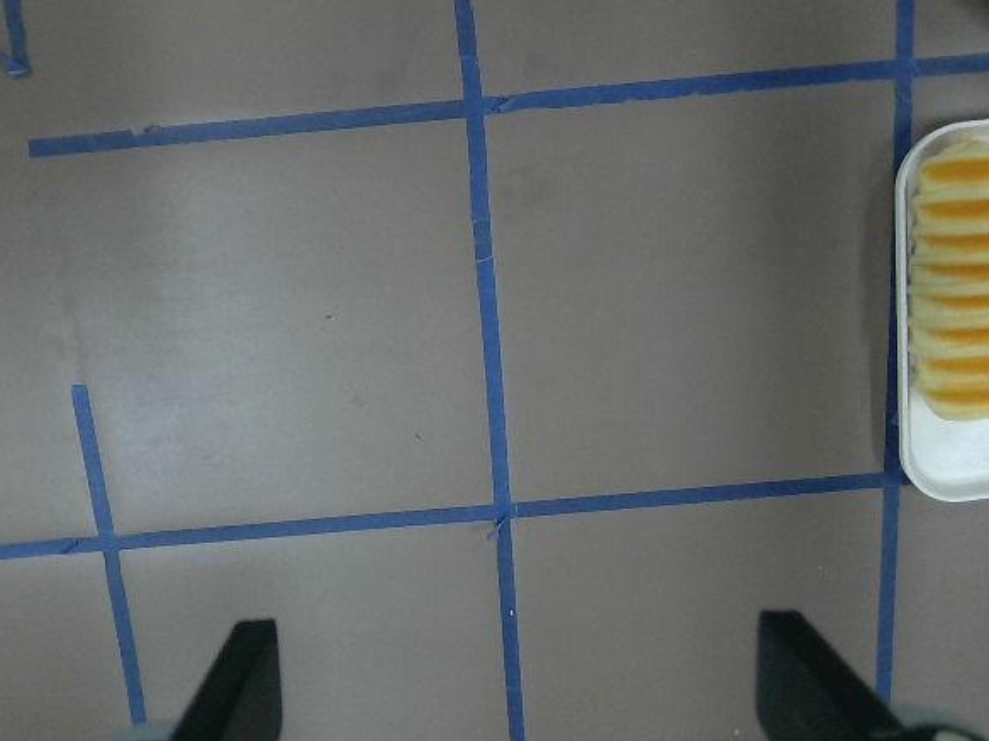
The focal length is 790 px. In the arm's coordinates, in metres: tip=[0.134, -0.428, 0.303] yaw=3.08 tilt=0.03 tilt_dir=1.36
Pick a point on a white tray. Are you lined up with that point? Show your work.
White tray: at (947, 455)
Where the gripper would land: (478, 374)
Gap right in the picture ≈ 0.282 m
Gap up in the picture ≈ -0.056 m
Picture right, in the arm's axes = (cos(yaw), sin(yaw)) = (cos(3.08), sin(3.08)) = (-0.998, 0.062)
Picture up, in the arm's axes = (-sin(yaw), cos(yaw)) = (-0.062, -0.998)
Move = gap right × picture right + gap up × picture up = 0.282 × (-0.998, 0.062) + (-0.056) × (-0.062, -0.998) = (-0.278, 0.073) m
Target = tip + move = (0.134, -0.428) + (-0.278, 0.073) = (-0.144, -0.355) m
Distance to move = √((-0.278)² + 0.073²) = 0.287 m
Lined up (within 0.02 m)? 0.287 ≥ 0.02, so no
